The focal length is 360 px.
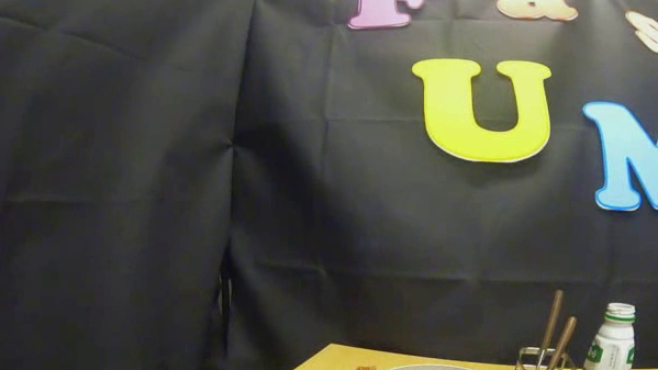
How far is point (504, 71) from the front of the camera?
749 mm

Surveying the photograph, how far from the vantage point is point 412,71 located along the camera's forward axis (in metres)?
0.822

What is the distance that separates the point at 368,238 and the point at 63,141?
64.9 centimetres

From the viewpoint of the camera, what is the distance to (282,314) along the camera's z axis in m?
0.767

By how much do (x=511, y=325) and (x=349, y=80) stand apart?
0.732 m

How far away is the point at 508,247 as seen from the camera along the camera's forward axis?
640 mm

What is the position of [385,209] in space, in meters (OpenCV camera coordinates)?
(0.116, 0.056, 0.742)

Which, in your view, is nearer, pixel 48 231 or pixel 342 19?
pixel 48 231

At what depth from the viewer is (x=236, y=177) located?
895 mm

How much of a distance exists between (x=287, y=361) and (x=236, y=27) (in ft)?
3.470

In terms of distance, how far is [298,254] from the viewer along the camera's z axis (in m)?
0.788

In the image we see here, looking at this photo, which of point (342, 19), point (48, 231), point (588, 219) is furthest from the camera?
point (342, 19)

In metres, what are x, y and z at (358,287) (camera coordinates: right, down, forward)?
(0.062, 0.243, 0.720)

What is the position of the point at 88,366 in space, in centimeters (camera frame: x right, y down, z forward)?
(-45.1, 33.1, 46.3)

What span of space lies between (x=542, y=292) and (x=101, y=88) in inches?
38.88

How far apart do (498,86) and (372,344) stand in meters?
0.726

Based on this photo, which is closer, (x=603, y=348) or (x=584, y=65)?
(x=603, y=348)

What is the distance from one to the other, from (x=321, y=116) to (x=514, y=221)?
0.506m

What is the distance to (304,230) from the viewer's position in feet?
2.605

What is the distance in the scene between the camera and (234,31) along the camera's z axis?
0.949 m

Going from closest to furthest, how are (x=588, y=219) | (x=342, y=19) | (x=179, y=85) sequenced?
1. (x=588, y=219)
2. (x=179, y=85)
3. (x=342, y=19)

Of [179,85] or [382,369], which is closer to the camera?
[382,369]

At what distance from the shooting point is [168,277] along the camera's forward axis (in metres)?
0.680
